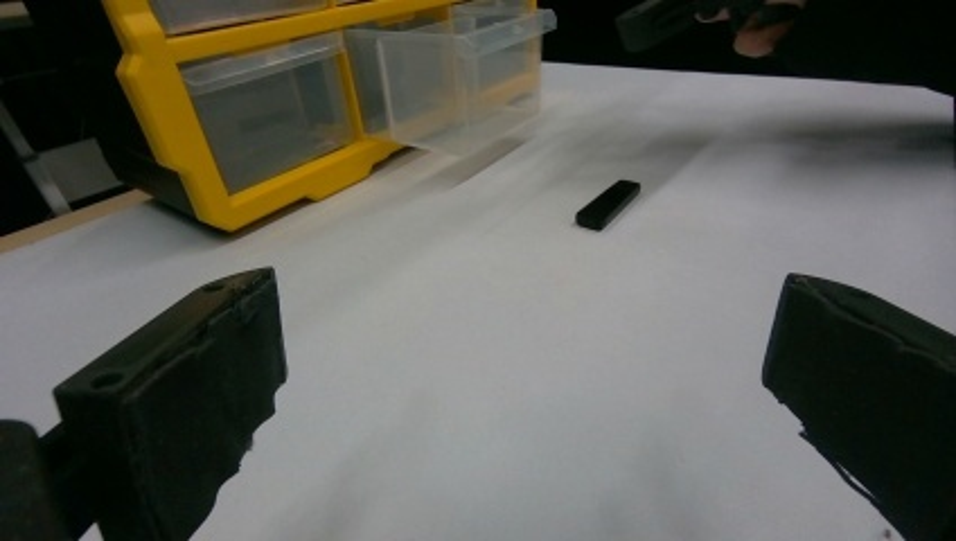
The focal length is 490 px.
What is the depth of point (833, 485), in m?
0.155
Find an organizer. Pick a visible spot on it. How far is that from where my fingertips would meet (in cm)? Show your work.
Where the fingertips would meet: pixel (519, 303), depth ≈ 11.4 cm
Organizer: pixel (280, 100), depth ≈ 32.7 cm
Ahead = object depth − fingertip depth = 32.7 − 11.4 = 21.3 cm
Right of the fingertips ≈ -14.2 cm
Down from the fingertips ≈ -12.2 cm
Total distance = √(ahead² + right² + down²) = √(21.3² + (-14.2)² + (-12.2)²) = 28.4 cm
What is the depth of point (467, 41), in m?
0.303
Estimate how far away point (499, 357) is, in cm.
21.3
